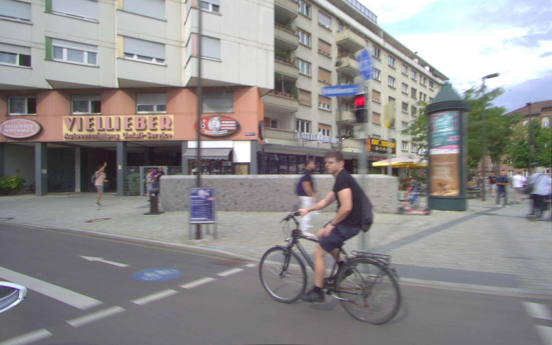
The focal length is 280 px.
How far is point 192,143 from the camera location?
61.1ft

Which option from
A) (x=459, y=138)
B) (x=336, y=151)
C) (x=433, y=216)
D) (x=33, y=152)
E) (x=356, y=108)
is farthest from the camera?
(x=336, y=151)

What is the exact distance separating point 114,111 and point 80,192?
22.3ft

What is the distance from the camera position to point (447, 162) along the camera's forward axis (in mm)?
11711

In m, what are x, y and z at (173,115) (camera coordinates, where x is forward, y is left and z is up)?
(18.63, 6.79, 3.95)

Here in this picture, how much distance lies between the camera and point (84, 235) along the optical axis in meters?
8.09

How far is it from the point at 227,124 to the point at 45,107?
12.5m

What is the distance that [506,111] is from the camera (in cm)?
1837

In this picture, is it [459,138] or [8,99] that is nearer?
[459,138]

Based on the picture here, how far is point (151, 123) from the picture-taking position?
60.8 ft

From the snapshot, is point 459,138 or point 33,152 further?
point 33,152

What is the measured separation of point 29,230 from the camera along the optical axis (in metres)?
8.63

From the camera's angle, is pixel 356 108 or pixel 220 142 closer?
pixel 356 108

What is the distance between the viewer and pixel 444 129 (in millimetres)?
11779

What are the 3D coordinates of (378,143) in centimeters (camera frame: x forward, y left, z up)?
(3262, -1176, 378)

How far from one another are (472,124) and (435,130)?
8.31 metres

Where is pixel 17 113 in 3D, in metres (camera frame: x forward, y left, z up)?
(19.31, 17.67, 4.22)

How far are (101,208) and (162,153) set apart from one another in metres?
16.7

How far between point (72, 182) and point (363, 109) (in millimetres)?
25469

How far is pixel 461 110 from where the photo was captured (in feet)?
37.8

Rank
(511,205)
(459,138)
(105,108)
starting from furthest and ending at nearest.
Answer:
(105,108) > (511,205) > (459,138)

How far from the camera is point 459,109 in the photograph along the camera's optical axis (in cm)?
1151

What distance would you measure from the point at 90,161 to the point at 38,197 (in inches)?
274
